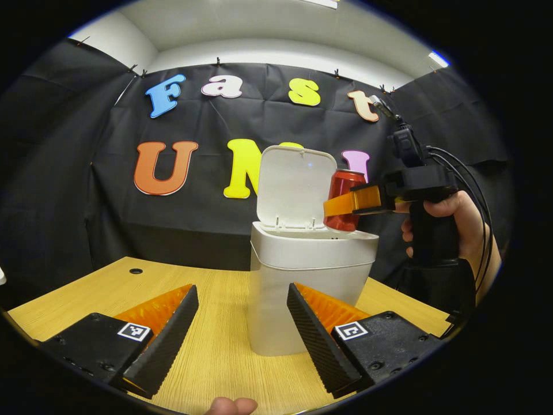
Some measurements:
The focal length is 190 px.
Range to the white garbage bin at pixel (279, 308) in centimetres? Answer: 22.0
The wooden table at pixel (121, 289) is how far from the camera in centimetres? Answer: 36.9
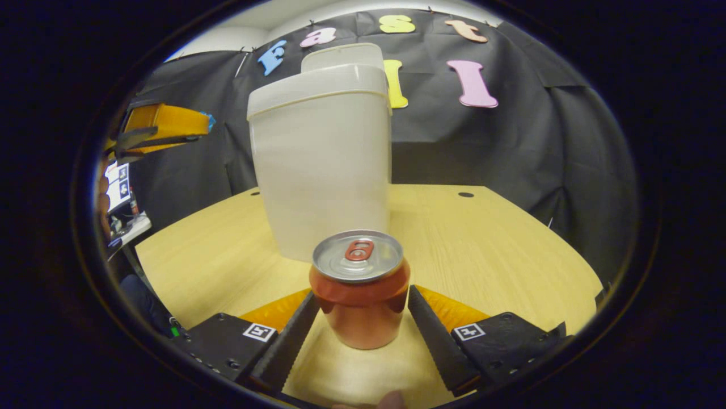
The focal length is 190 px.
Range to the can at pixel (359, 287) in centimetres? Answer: 9.3
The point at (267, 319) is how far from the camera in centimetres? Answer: 8.1
